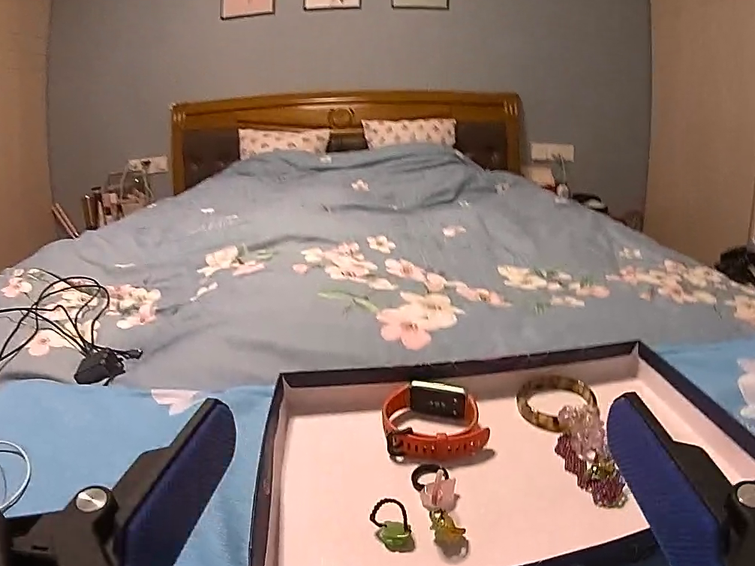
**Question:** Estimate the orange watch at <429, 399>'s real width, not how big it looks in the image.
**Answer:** Looks like 6.8 cm.

